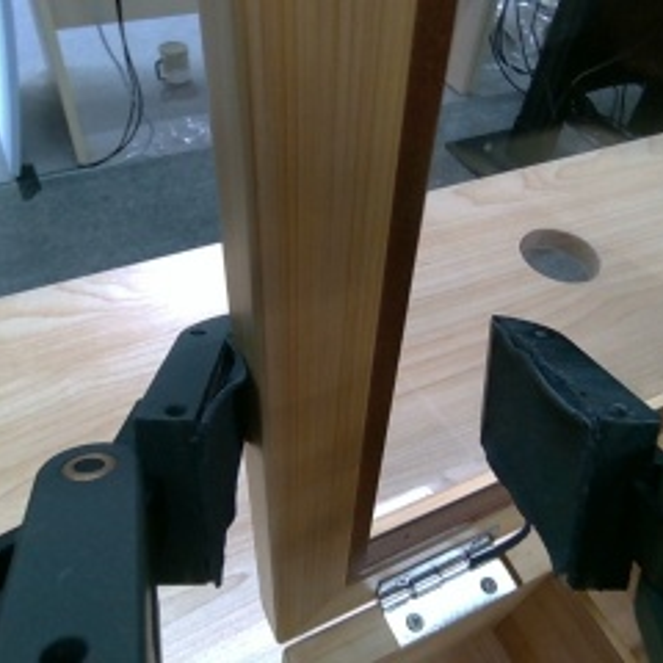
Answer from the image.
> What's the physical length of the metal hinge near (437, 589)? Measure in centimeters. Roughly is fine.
I make the metal hinge near (437, 589) about 4 centimeters.
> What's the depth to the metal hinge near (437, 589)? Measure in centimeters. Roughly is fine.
Approximately 16 centimeters.
